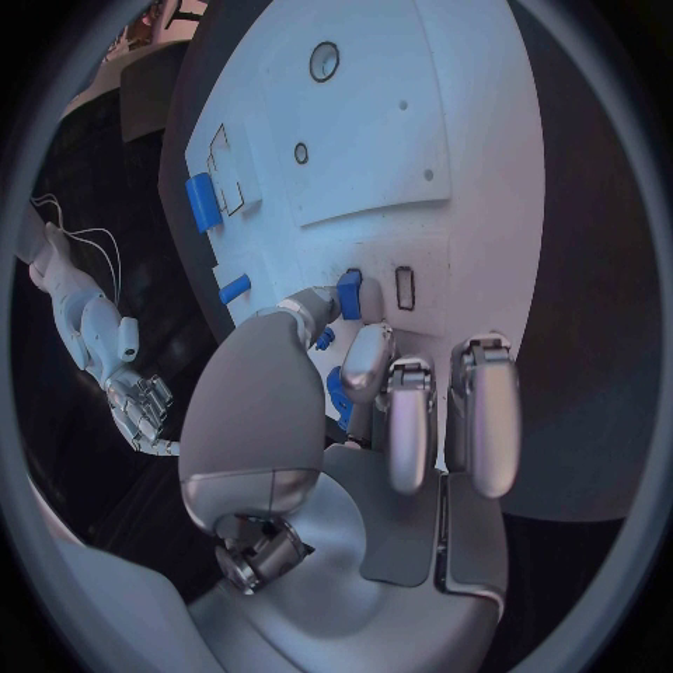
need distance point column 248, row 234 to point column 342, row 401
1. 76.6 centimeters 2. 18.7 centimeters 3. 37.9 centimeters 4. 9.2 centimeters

2

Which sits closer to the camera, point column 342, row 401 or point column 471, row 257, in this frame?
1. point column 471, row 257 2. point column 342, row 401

1

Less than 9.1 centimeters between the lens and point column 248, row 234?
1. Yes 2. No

2

